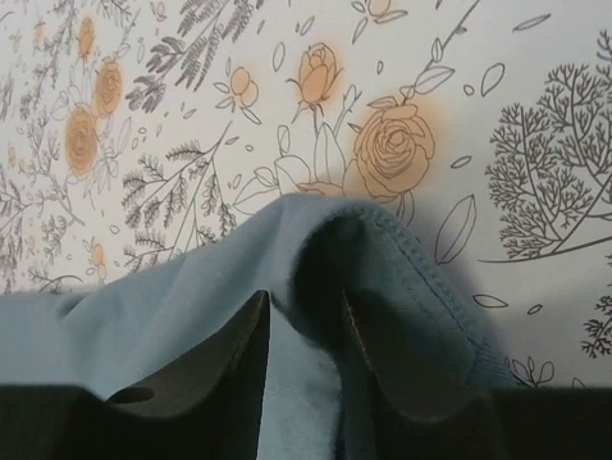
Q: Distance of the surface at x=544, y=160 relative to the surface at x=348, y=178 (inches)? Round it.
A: 2 inches.
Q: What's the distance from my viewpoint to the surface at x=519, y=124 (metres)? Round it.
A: 0.12 metres.
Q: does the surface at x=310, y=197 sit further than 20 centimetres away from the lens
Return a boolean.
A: False
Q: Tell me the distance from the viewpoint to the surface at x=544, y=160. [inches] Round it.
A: 5 inches.
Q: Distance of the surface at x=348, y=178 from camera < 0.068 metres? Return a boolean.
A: False
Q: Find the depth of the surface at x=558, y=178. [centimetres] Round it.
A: 12 centimetres.
